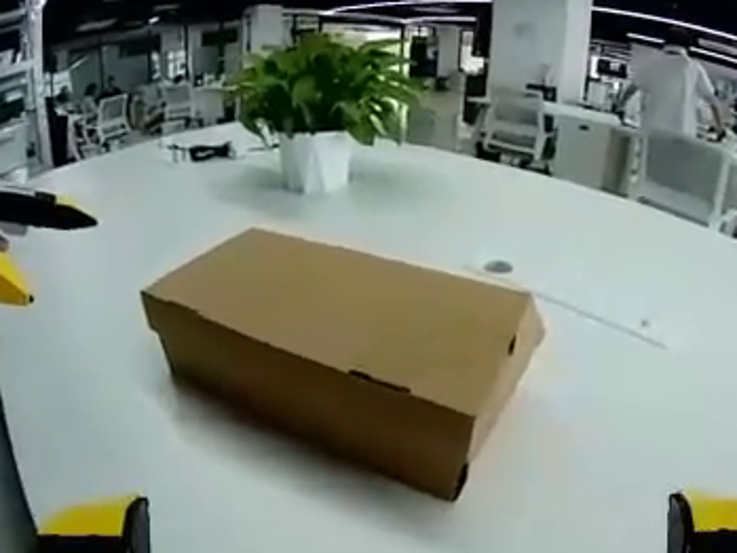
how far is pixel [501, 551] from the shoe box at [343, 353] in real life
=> About 168 mm.
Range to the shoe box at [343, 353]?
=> About 282 mm.
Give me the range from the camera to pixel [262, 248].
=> About 425 mm.
